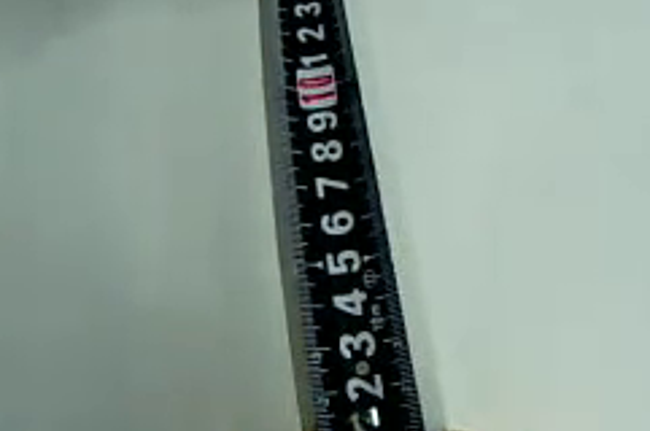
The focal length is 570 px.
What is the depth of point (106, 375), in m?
0.132
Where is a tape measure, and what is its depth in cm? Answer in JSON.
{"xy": [343, 294], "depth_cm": 12.7}
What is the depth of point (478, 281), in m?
0.143
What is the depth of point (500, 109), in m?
0.166
